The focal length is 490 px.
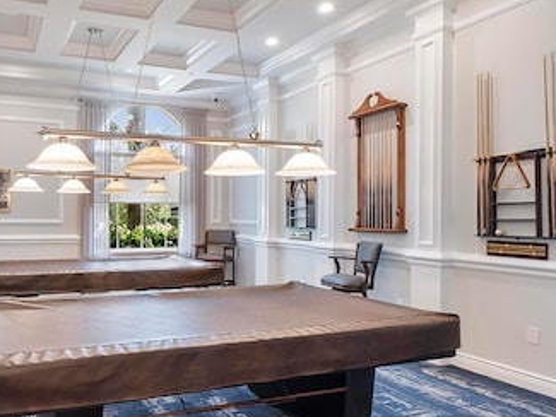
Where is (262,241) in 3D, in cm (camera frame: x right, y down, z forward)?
(-26, 46, 690)

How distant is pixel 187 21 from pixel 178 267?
2.48m

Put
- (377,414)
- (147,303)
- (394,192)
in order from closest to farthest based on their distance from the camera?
(147,303) → (377,414) → (394,192)

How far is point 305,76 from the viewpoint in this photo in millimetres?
6383

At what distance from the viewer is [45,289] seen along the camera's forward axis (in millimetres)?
3808

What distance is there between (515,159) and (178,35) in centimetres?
332

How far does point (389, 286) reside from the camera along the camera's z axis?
5190 millimetres

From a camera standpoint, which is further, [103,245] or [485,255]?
[103,245]

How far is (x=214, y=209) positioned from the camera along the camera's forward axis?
26.3 feet

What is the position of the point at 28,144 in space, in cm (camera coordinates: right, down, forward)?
(-356, -92, 648)

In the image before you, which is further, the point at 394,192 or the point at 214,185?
the point at 214,185

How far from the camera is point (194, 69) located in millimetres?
6185

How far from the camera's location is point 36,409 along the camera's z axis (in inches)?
61.7

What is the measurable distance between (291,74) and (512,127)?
9.96 ft

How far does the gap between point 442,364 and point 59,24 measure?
4.70 metres

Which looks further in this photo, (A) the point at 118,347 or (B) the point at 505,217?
(B) the point at 505,217

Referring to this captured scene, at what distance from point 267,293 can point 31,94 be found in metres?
5.17

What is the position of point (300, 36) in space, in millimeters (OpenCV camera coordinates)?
(191, -1892, 5643)

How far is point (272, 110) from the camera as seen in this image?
6.84 metres

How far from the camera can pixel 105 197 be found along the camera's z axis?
691 cm

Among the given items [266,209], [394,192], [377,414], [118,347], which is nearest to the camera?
[118,347]

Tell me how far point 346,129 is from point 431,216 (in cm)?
159

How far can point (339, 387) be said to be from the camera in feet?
9.03
